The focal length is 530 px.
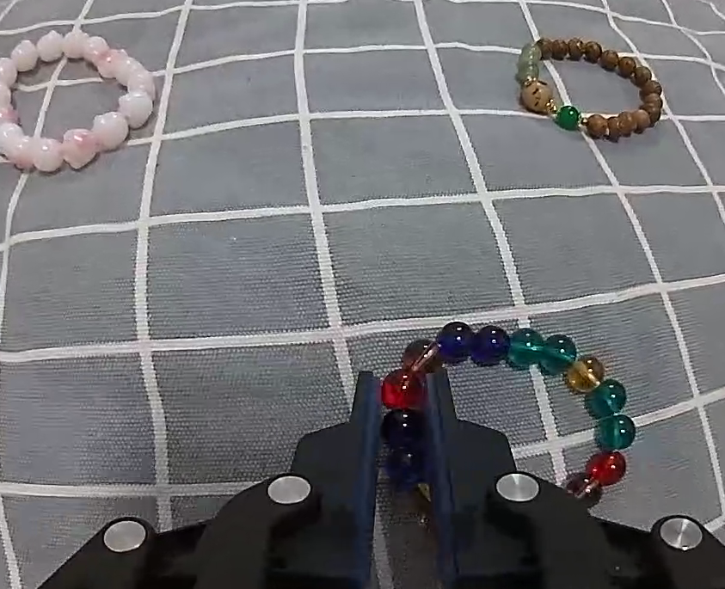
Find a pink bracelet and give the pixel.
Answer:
(69, 113)

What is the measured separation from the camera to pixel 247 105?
165 mm

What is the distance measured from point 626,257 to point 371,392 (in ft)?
0.303

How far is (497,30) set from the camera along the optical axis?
19.5cm

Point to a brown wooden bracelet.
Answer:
(593, 87)

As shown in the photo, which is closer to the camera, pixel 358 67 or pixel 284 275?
pixel 284 275

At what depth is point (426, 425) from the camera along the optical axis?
10.8 centimetres

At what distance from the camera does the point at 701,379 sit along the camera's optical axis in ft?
0.441

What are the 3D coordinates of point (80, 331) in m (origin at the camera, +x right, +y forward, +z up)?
(-0.076, 0.127, -0.011)

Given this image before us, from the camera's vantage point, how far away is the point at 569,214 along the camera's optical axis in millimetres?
153

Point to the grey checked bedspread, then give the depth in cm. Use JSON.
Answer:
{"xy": [232, 259], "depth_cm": 13.9}

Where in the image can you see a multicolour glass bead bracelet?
(585, 388)

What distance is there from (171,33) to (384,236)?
12.5 centimetres

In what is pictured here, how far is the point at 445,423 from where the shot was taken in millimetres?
100

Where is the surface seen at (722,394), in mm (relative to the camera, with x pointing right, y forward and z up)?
(110, 133, -32)

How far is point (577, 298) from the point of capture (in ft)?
0.463

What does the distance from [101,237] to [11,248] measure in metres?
0.033

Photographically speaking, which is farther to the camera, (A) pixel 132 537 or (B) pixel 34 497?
(B) pixel 34 497

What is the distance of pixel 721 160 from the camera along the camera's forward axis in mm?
175

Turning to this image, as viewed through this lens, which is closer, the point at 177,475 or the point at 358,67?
the point at 177,475

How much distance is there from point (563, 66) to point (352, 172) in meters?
0.108
